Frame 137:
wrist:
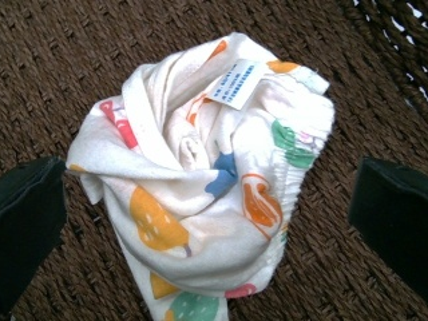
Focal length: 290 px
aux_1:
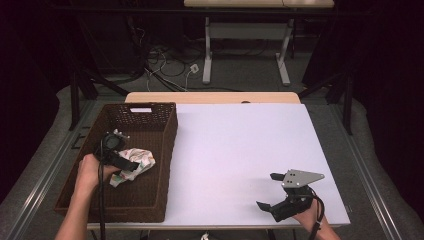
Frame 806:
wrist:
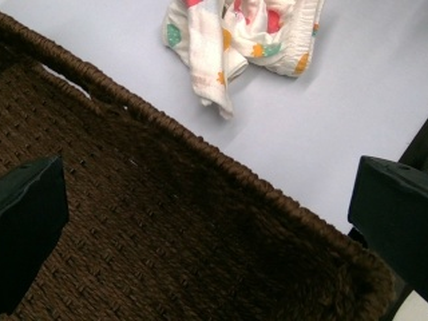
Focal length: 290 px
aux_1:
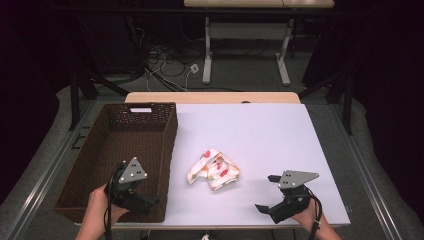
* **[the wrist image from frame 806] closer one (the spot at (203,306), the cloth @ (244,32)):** The spot at (203,306)
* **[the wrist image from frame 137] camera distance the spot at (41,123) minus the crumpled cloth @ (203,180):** 4 centimeters
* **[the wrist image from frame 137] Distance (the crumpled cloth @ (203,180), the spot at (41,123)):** 11 centimeters
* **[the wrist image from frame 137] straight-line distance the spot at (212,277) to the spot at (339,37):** 15 centimeters
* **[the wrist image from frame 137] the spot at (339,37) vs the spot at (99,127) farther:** The spot at (339,37)
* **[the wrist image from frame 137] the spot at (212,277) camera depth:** 11 centimeters
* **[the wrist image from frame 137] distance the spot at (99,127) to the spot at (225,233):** 7 centimeters
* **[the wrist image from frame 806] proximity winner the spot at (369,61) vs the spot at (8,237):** The spot at (8,237)
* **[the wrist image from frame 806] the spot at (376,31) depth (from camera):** 29 centimeters
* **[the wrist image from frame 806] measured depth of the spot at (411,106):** 26 centimeters
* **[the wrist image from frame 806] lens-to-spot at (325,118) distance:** 25 centimeters
